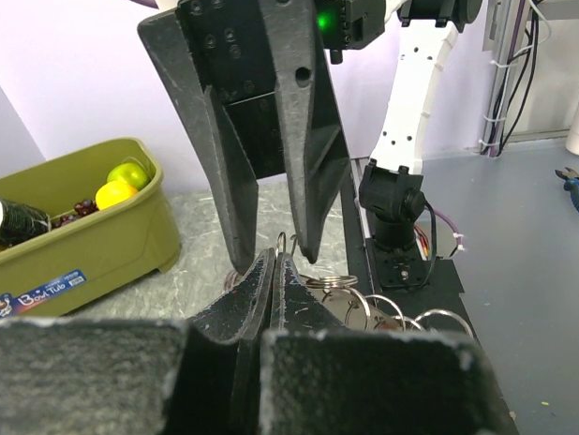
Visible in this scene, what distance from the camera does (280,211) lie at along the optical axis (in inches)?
28.94

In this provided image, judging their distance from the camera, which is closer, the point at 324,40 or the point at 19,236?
the point at 324,40

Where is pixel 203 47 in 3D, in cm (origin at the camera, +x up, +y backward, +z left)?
(8.1, -17.4, 4.1)

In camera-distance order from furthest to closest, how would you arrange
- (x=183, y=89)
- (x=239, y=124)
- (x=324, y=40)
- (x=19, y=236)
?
(x=19, y=236) > (x=324, y=40) > (x=239, y=124) > (x=183, y=89)

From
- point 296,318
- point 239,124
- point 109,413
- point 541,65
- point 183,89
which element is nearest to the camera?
point 109,413

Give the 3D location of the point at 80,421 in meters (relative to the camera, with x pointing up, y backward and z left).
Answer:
(-0.016, -0.029, 0.017)

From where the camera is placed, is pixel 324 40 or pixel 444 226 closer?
pixel 324 40

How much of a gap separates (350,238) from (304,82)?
50.7 cm

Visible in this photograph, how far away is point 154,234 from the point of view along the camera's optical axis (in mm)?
587

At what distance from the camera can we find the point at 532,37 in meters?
0.636

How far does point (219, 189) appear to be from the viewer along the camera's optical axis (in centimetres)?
16.3

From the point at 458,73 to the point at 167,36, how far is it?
2.325ft

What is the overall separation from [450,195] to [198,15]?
0.624m

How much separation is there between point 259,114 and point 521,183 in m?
0.665

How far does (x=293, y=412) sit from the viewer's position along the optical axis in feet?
0.097

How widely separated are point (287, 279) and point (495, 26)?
0.746 metres

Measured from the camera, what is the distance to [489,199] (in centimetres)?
66.0

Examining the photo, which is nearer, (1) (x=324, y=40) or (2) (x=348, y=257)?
(1) (x=324, y=40)

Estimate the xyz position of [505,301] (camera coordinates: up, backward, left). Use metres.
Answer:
(-0.113, -0.488, -0.291)

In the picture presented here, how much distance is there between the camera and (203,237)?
2.318 feet

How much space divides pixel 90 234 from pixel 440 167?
66.0 centimetres

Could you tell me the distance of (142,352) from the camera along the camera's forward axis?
33 millimetres

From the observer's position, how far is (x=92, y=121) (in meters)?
0.806
